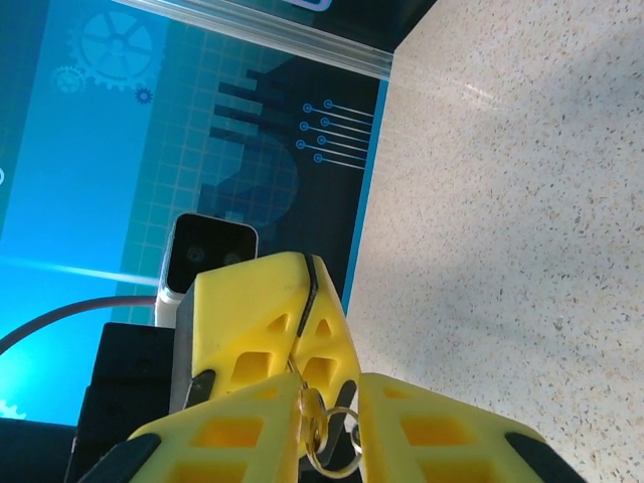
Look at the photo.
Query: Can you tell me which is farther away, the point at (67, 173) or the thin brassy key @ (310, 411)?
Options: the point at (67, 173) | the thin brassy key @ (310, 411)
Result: the point at (67, 173)
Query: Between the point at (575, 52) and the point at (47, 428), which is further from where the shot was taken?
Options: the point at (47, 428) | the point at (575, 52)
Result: the point at (575, 52)
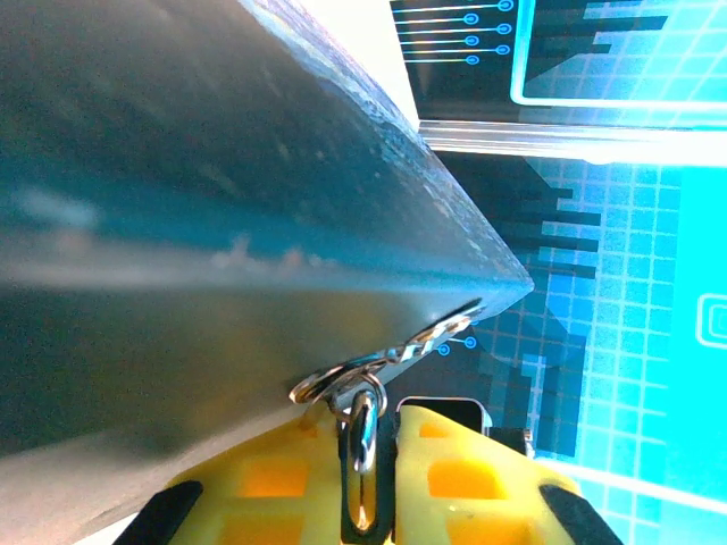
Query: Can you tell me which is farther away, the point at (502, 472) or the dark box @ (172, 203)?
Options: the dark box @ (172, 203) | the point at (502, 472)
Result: the point at (502, 472)
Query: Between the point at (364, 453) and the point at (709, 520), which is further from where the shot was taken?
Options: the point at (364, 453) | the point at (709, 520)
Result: the point at (709, 520)
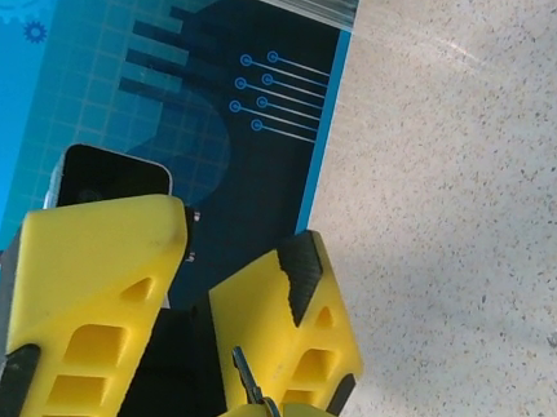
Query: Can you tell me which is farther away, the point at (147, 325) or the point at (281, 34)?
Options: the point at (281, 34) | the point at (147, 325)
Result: the point at (281, 34)
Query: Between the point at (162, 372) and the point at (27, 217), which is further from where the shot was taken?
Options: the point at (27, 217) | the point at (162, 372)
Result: the point at (162, 372)
